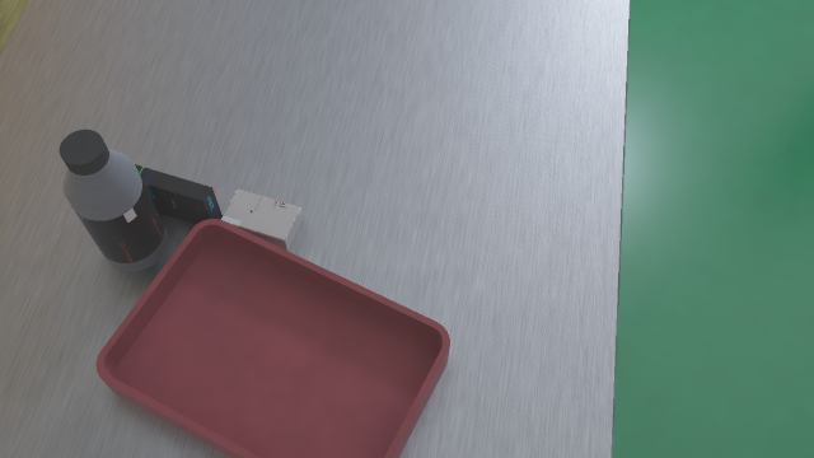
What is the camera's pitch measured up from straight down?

30°

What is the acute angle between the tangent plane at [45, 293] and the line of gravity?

90°

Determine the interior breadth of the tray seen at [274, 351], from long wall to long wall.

6 inches

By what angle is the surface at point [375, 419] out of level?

0°

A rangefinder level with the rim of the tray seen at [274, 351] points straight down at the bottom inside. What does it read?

1 inch

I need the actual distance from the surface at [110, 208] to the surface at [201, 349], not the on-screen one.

5 inches

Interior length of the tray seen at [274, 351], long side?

9 inches

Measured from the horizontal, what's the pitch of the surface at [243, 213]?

0°

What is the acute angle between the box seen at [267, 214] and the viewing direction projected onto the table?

72°

